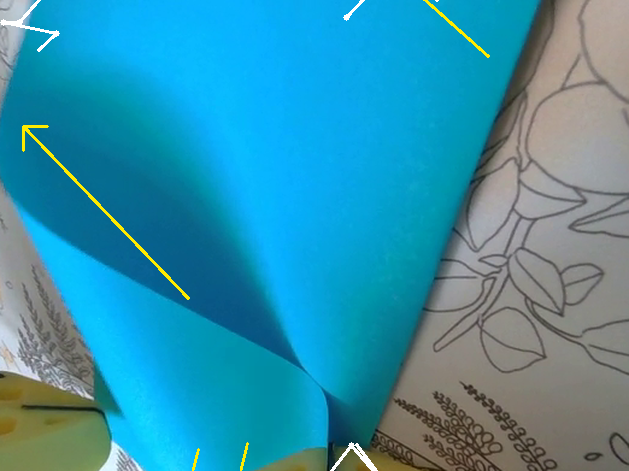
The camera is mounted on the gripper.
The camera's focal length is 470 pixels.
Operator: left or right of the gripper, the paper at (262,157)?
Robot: From what I can see, left.
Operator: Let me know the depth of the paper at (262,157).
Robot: The paper at (262,157) sits about 0.079 metres away.
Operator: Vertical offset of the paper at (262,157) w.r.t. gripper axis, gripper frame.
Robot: Roughly 0.058 metres up.
